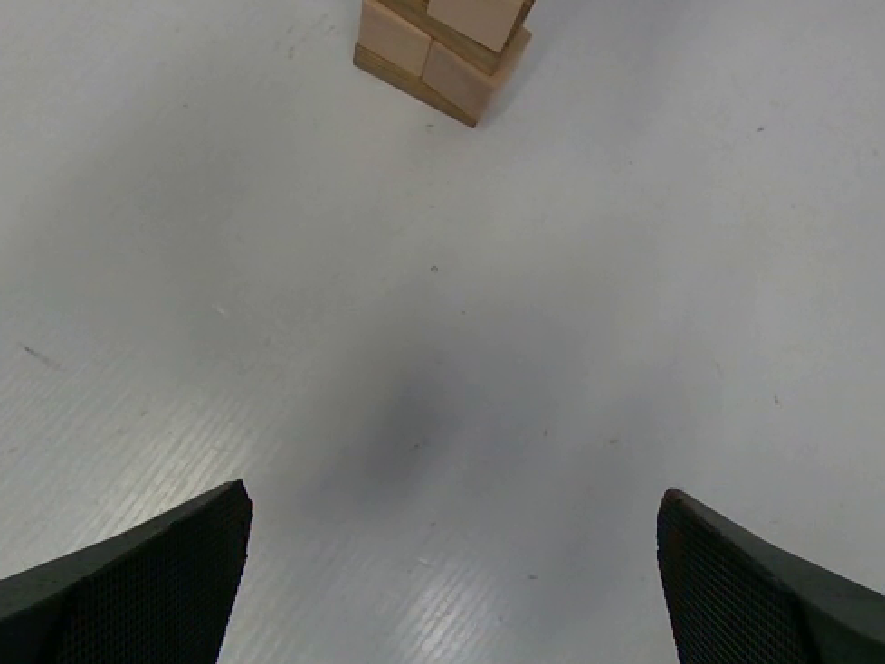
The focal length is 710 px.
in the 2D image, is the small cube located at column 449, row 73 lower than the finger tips no
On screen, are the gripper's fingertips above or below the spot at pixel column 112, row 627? above
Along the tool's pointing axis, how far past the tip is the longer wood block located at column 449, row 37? around 19.5 centimeters
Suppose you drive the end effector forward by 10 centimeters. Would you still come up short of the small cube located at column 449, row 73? yes
